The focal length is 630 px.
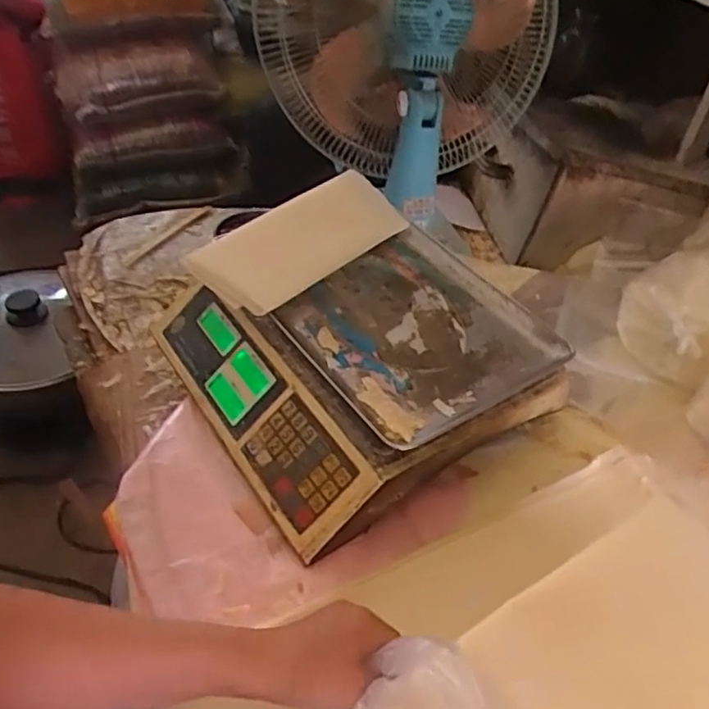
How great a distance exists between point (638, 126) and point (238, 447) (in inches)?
50.74

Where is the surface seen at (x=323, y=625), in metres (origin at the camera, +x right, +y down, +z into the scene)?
(-0.021, 0.181, 0.416)

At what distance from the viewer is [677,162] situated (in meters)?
1.062

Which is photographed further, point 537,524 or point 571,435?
point 571,435

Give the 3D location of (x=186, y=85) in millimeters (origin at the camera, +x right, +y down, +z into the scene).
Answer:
(-452, -723, 1685)

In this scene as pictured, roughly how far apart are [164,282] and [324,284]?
1.182 feet

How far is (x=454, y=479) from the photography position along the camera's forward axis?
640 mm

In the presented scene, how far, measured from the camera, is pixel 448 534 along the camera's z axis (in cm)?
56.7

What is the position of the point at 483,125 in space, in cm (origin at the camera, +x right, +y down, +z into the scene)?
(19.6, -34.9, 95.5)

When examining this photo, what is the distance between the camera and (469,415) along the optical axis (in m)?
0.557

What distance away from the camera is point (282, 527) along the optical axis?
552mm

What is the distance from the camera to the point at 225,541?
541 millimetres

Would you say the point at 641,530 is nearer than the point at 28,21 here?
Yes

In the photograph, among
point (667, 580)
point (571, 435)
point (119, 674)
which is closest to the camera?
point (119, 674)

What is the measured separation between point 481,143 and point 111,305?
0.609 metres

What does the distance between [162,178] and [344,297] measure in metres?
1.354

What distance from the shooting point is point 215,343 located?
0.678m

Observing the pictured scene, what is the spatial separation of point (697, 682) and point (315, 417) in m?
0.343

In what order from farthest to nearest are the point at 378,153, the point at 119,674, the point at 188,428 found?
the point at 378,153, the point at 188,428, the point at 119,674

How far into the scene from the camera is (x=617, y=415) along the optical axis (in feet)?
2.259

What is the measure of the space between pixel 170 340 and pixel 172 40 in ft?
4.208

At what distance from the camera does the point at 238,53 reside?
181.3 centimetres

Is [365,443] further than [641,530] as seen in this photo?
Yes
